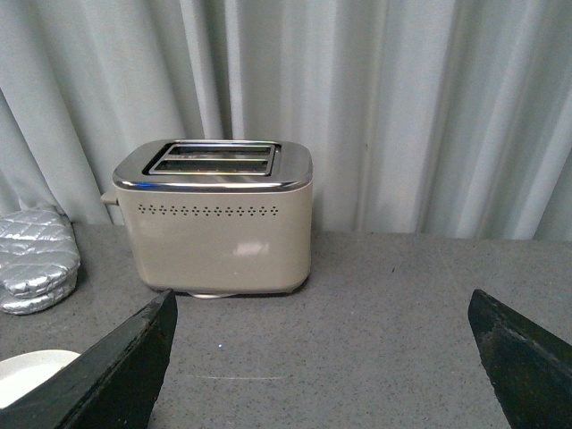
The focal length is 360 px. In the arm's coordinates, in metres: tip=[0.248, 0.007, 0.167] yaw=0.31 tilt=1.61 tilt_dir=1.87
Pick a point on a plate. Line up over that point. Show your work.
Plate: at (24, 371)
Where the gripper would land: below the image
Gap right in the image ≈ -0.307 m
Gap up in the image ≈ 0.191 m
Image right, in the arm's axes = (cos(yaw), sin(yaw)) = (cos(0.31), sin(0.31)) = (0.952, 0.305)
Image up, in the arm's axes = (-sin(yaw), cos(yaw)) = (-0.305, 0.952)
Move = gap right · image right + gap up · image up = -0.307 · (0.952, 0.305) + 0.191 · (-0.305, 0.952) = (-0.351, 0.088) m
Goal = tip + move = (0.248, 0.007) + (-0.351, 0.088) = (-0.103, 0.095) m
Distance to move = √((-0.351)² + 0.088²) = 0.362 m
Already lined up (within 0.02 m)? 0.362 ≥ 0.02, so no
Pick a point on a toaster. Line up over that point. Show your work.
Toaster: at (217, 210)
Where the gripper would land: below the image
Gap right in the image ≈ -0.093 m
Gap up in the image ≈ 0.300 m
Image right, in the arm's axes = (cos(yaw), sin(yaw)) = (cos(0.31), sin(0.31)) = (0.952, 0.305)
Image up, in the arm's axes = (-sin(yaw), cos(yaw)) = (-0.305, 0.952)
Move = gap right · image right + gap up · image up = -0.093 · (0.952, 0.305) + 0.300 · (-0.305, 0.952) = (-0.180, 0.257) m
Goal = tip + move = (0.248, 0.007) + (-0.180, 0.257) = (0.068, 0.264) m
Distance to move = √((-0.180)² + 0.257²) = 0.314 m
Already lined up (within 0.02 m)? 0.314 ≥ 0.02, so no
